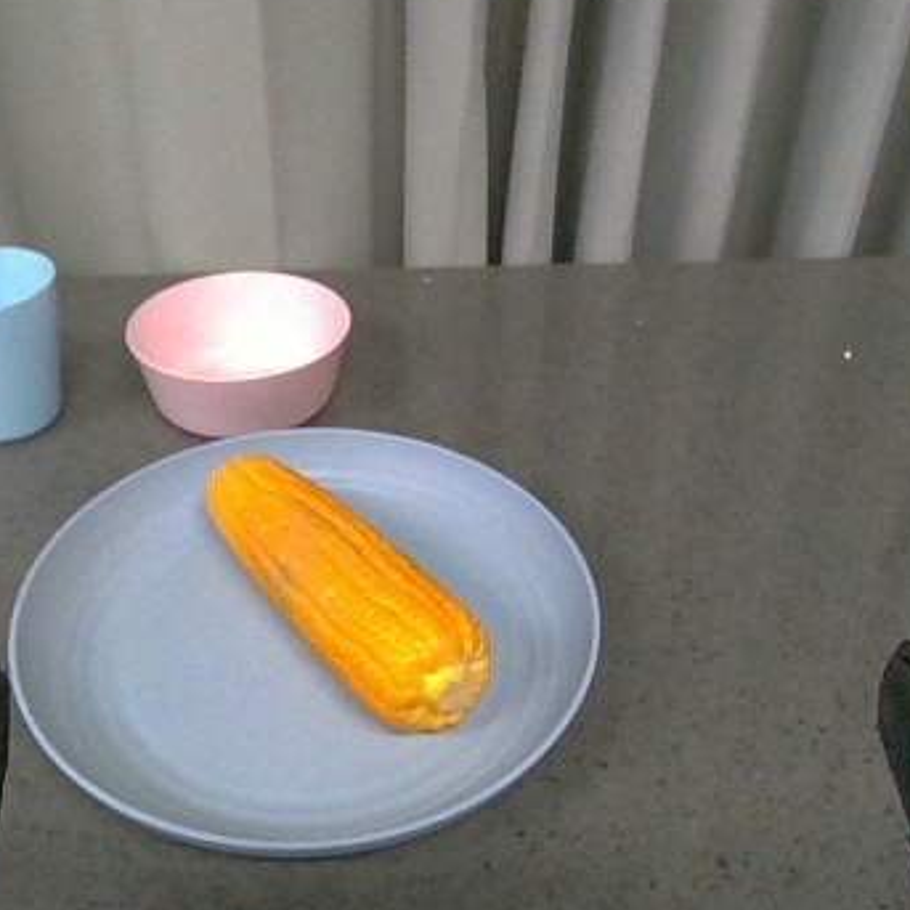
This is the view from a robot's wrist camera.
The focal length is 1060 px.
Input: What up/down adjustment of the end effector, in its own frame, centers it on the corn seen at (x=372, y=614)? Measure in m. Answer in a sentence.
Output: Go 0.173 m down.
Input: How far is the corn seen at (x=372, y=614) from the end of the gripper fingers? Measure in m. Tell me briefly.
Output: About 0.279 m from the corn seen at (x=372, y=614).
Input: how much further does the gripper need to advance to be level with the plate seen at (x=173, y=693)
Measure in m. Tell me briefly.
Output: 0.222 m forward.
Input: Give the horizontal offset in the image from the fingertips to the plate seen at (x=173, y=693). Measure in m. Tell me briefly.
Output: About 0.077 m left, I think.
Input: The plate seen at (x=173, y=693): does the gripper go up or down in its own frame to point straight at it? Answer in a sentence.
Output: You'd move down.
